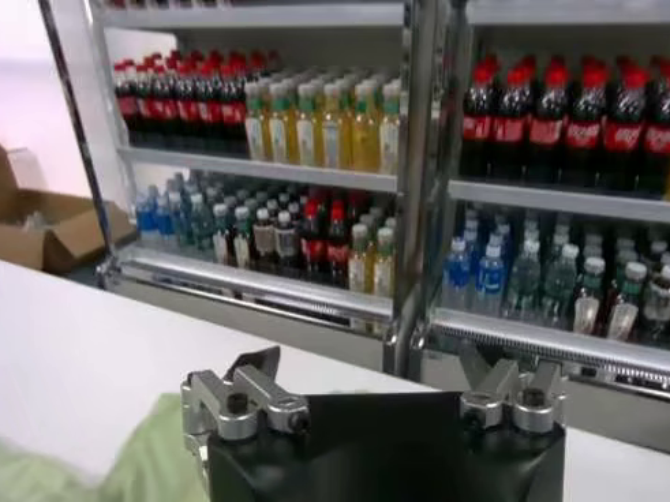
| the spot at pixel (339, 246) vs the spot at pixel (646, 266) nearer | spot at pixel (646, 266) |
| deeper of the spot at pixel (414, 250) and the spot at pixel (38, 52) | spot at pixel (38, 52) |
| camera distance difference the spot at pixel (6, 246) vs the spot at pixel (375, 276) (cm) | 83.0 |
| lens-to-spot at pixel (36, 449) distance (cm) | 32.3 |
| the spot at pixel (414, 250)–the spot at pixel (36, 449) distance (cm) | 83.5 |
